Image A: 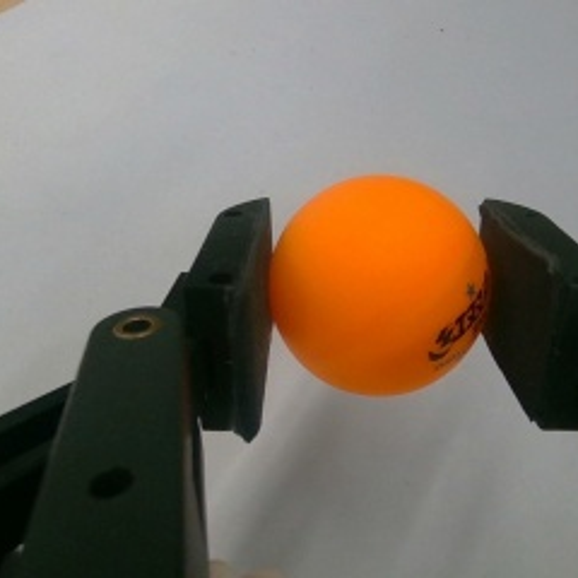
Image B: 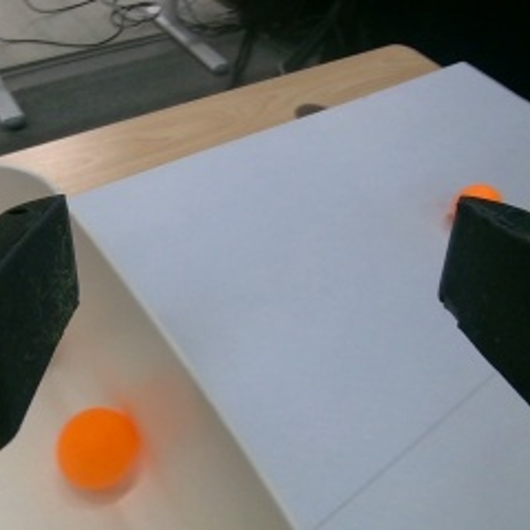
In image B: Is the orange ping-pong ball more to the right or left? left
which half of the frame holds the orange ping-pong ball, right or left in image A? right
